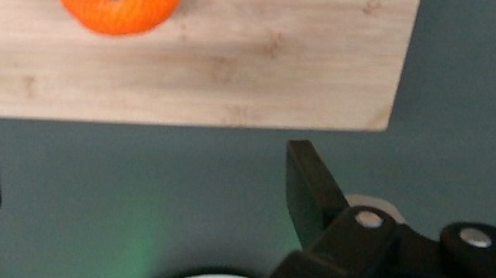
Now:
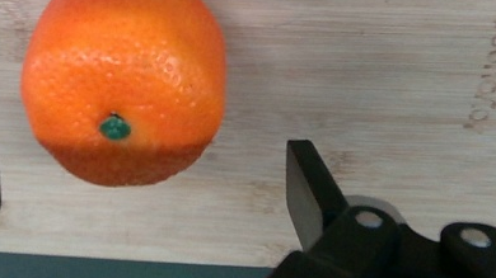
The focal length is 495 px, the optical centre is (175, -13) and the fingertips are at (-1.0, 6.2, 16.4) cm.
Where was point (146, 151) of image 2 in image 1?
[134, 6]
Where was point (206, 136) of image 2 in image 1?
out of view
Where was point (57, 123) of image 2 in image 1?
out of view
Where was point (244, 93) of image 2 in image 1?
out of view
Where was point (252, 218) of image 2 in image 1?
[215, 88]
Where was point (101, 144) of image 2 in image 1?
[104, 1]
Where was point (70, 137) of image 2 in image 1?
out of view
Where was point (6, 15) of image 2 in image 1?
out of view
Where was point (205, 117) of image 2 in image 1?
out of view
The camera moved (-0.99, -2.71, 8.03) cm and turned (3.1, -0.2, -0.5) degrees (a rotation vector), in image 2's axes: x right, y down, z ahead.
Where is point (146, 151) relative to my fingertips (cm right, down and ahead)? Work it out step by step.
Match in image 1: (134, 6)
Lens distortion: small
With the camera's turn undone = (134, 6) rotated by (-3.1, 0.2, 0.5) degrees = (135, 33)
Disparity in y = 33 - 151 = -118 px
Pixels from centre = 33 - (-13) = 46 px
Depth = (focal length * move down - pixels from centre * move ahead) / disparity = (495 * (-2.71) - 46 * 8.03) / (-118) = (-1341.45 - 369.38) / (-118) = -1710.83 / (-118) = 14.5 cm
Right of the camera = (x - centre x) * depth / focal length = (146 - 175) * 14.5 / 495 = -0.8 cm
Down from the camera = (y - centre y) * depth / focal length = (151 - (-13)) * 14.5 / 495 = 4.8 cm
Offset = (right, down, depth) - fingertips = (-0.8, 4.8, 14.5) - (-1.0, 6.2, 16.4) = (0.2, -1.4, -1.9) cm
Is that point where the fingertips would close? maybe
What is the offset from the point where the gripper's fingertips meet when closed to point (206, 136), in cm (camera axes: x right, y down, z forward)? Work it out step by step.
Match in image 1: out of view, so can't triangulate
Depth ≈ 15.0 cm
Right of the camera = (x - centre x) * depth / focal length = (206 - 175) * 15.0 / 495 = 0.9 cm
Down from the camera = (y - centre y) * depth / focal length = (136 - (-13)) * 15.0 / 495 = 4.5 cm
Offset = (right, down, depth) - fingertips = (0.9, 4.5, 15.0) - (-1.0, 6.2, 16.4) = (1.9, -1.7, -1.4) cm
Is that point where the fingertips would close? maybe
